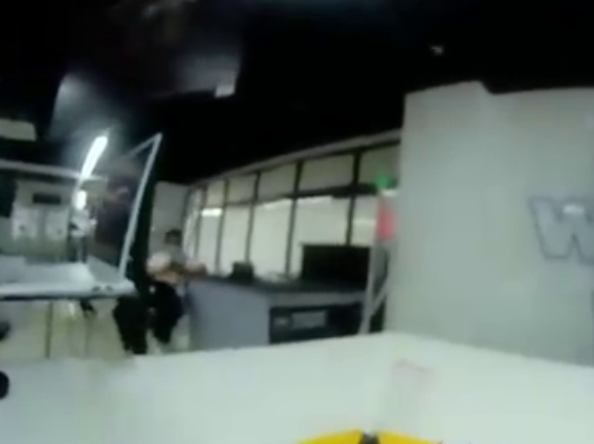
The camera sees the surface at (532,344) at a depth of 197 centimetres.
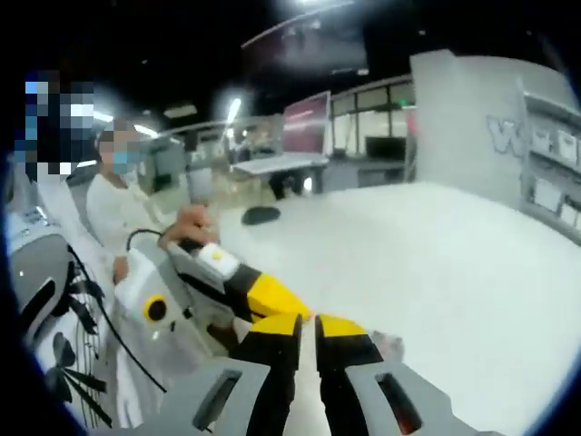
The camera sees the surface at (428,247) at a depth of 33 centimetres.
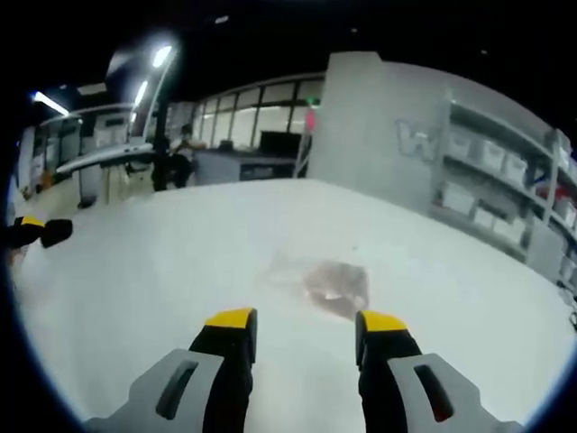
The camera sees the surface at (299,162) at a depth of 264 centimetres.
